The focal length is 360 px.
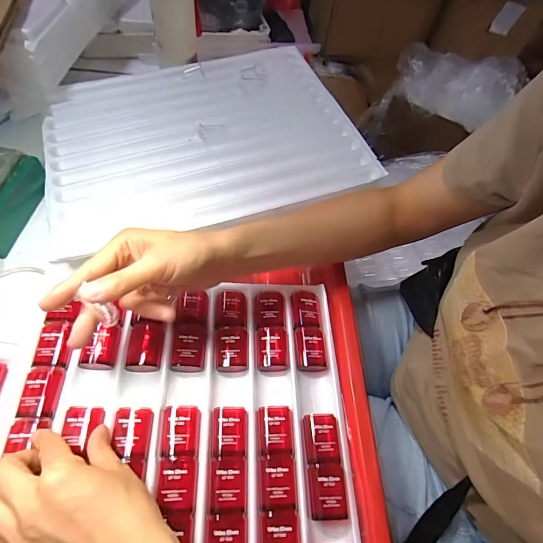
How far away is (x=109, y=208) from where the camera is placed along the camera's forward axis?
0.41 meters

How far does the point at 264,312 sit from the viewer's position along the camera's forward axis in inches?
15.05

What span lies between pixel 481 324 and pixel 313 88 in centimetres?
42.0

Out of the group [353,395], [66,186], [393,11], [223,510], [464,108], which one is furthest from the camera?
[393,11]

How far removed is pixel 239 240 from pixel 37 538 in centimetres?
23.7

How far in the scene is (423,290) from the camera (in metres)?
0.46

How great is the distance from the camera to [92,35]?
60.2 centimetres

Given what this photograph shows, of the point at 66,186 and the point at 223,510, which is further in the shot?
the point at 66,186

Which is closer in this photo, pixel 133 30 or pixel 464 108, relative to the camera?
pixel 133 30

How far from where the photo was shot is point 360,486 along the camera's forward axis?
32.3 centimetres

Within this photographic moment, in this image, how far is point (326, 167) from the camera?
45.9 centimetres

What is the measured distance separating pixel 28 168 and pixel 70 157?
0.05m

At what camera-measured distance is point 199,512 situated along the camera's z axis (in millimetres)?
280

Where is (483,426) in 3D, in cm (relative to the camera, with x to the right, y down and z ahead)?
(16.5, 12.1, 28.0)

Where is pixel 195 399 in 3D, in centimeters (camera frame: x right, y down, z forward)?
(-7.2, 12.2, 34.1)

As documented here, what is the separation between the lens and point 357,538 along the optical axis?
0.29 m

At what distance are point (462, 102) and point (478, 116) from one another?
69mm

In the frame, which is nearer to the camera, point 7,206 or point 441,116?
point 7,206

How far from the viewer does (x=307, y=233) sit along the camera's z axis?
0.35m

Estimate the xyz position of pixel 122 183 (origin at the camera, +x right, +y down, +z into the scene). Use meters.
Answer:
(-0.177, -0.105, 0.428)

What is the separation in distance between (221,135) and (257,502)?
41.1 cm

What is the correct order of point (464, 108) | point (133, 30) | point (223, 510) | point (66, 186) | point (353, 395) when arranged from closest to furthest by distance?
1. point (223, 510)
2. point (353, 395)
3. point (66, 186)
4. point (133, 30)
5. point (464, 108)

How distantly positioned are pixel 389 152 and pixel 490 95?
0.952ft
